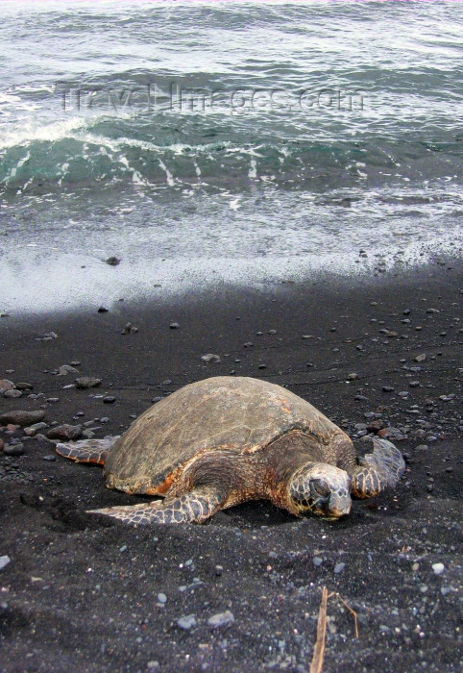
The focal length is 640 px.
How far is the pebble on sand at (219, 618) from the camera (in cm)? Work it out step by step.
Edges: (207, 624), (233, 615)
Physical span ≈ 9.9 cm
Span in the image = √((233 - 207)² + (624 - 615)²) = 28 px
Distance from the camera = focal length · physical span / span in the image = 640 · 9.9 / 28 = 226.3 cm
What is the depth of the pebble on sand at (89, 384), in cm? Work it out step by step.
Edges: (75, 383), (101, 383)
Physical span ≈ 19.9 cm
Span in the image = 101 - 75 = 26 px
Distance from the camera = focal length · physical span / span in the image = 640 · 19.9 / 26 = 489.8 cm
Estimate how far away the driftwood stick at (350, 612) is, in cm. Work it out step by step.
Edges: (337, 593), (358, 639)
Physical span ≈ 18.4 cm
Span in the image = √((358 - 337)² + (639 - 593)²) = 51 px
Distance from the camera = focal length · physical span / span in the image = 640 · 18.4 / 51 = 230.9 cm
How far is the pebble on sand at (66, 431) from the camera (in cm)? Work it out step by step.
Edges: (46, 432), (82, 432)
Physical span ≈ 22.8 cm
Span in the image = 82 - 46 = 36 px
Distance from the camera = focal length · physical span / span in the image = 640 · 22.8 / 36 = 405.3 cm
